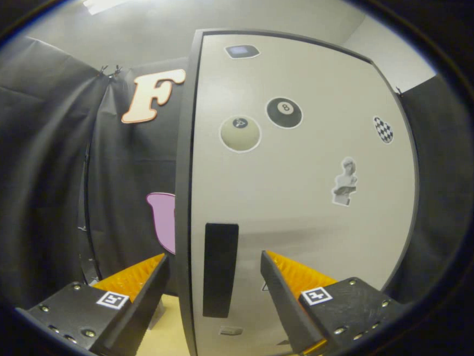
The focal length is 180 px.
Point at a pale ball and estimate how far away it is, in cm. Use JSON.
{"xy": [240, 134], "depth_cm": 18.6}
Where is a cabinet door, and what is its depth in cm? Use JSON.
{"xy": [299, 200], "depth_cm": 17.7}
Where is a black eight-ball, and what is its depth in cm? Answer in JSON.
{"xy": [284, 112], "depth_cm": 18.1}
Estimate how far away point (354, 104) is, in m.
0.170
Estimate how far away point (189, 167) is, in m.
0.190
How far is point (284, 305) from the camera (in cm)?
7.5
